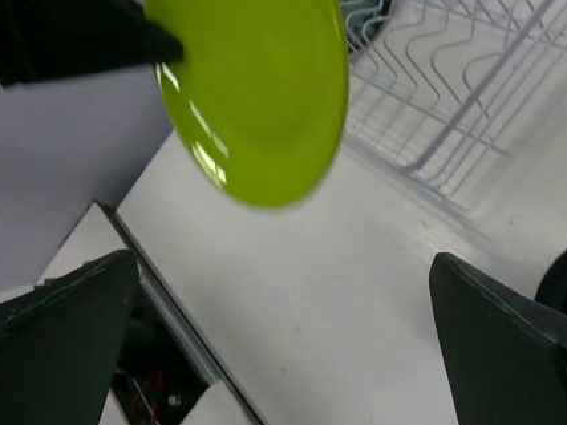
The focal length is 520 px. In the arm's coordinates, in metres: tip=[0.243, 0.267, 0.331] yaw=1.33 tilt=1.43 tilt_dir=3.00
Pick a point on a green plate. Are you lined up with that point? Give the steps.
Green plate: pixel (250, 41)
Going straight down, the gripper lands at: (543, 405)
Offset right in the picture ≈ -0.042 m
Offset up in the picture ≈ 0.136 m
Picture right, in the arm's axes = (cos(yaw), sin(yaw)) = (cos(1.33), sin(1.33)) = (0.238, 0.971)
Picture up, in the arm's axes = (-sin(yaw), cos(yaw)) = (-0.971, 0.238)
Move = offset right × picture right + offset up × picture up = -0.042 × (0.238, 0.971) + 0.136 × (-0.971, 0.238) = (-0.142, -0.008) m
Goal = tip + move = (0.243, 0.267) + (-0.142, -0.008) = (0.101, 0.259) m
Distance to move = √((-0.142)² + (-0.008)²) = 0.142 m
Lined up (within 0.02 m)? 0.142 ≥ 0.02, so no
